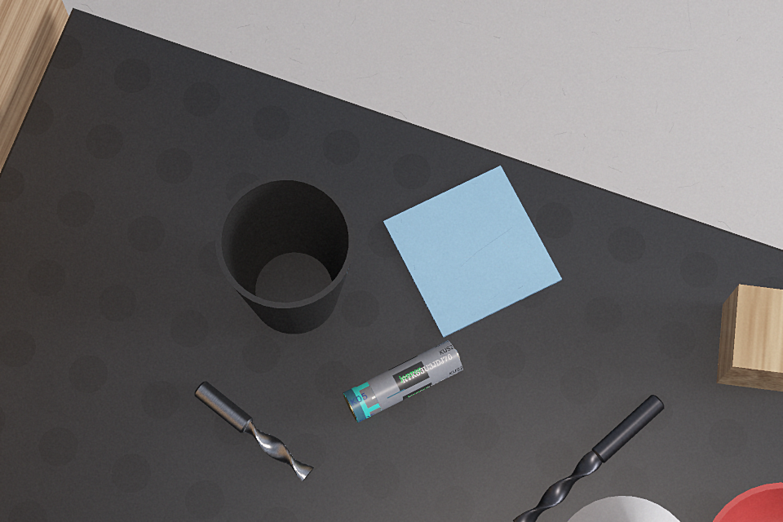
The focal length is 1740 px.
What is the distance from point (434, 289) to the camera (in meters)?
0.98

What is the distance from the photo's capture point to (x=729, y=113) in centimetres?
193.1

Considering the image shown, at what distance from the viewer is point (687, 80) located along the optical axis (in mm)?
1941

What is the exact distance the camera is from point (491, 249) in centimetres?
98.3

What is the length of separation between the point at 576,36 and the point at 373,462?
42.76 inches

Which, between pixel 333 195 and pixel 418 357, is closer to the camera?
pixel 333 195

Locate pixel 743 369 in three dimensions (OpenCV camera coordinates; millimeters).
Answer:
(187, 57, 925)

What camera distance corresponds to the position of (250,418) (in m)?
0.95

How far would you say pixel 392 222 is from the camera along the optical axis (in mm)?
987

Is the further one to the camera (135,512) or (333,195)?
(135,512)

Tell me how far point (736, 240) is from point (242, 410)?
0.964 feet

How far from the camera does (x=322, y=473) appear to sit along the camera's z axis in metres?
0.95

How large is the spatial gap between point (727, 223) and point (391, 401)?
3.363ft

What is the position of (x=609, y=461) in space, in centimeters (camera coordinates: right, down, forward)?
(11.9, 11.0, 95.4)

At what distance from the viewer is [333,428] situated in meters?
0.96

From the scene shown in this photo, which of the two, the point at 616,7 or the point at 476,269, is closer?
the point at 476,269

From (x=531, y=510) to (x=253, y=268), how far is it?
201mm

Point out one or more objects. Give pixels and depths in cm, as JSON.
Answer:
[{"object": "battery", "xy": [403, 381], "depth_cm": 94.6}]
